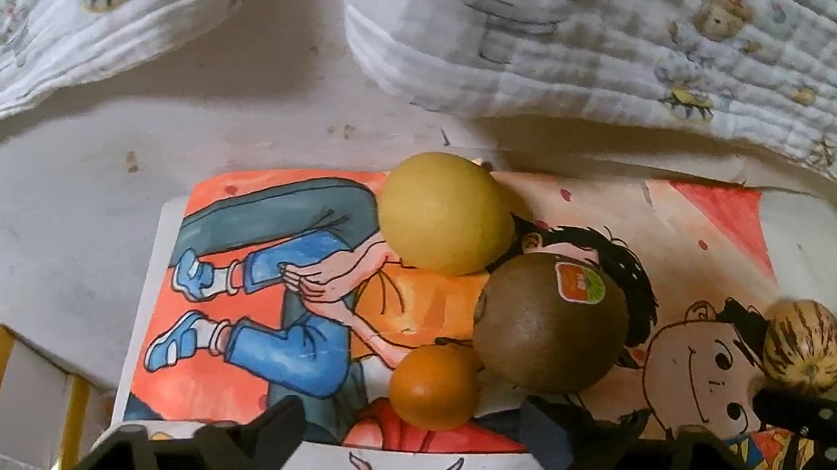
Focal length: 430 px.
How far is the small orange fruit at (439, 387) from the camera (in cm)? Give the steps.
Actual size ≈ 3.4 cm
Edges: (389, 389), (477, 386)
Apparent size = √((477 − 389)² + (389 − 386)²) = 88 px
Depth = focal length × actual size ÷ apparent size = 430 × 3.4 ÷ 88 = 16.6 cm
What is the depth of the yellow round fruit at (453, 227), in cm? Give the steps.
Actual size ≈ 5.8 cm
Edges: (402, 163), (485, 266)
Apparent size = √((485 − 402)² + (266 − 163)²) = 132 px
Depth = focal length × actual size ÷ apparent size = 430 × 5.8 ÷ 132 = 18.9 cm
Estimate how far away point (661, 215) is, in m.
0.226
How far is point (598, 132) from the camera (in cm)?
18.0
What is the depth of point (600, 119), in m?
0.146
